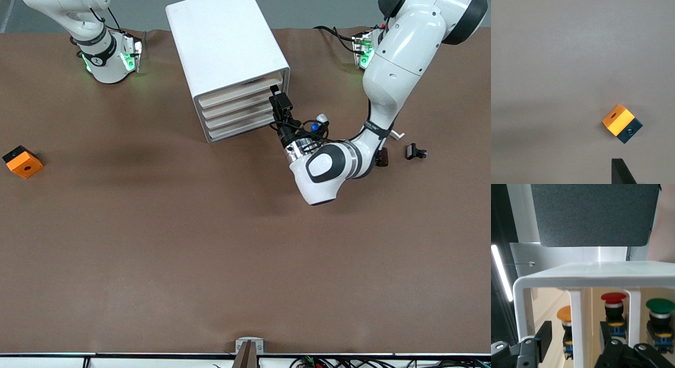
How far must the arm move sideways so the gripper is aligned with the orange block at (621,123) in mm? Leave out the unit. Count right as positive.
166
How far past the fingertips, in the pointing direction, is the orange block at (621,123) in mm? Leave out the unit.
387
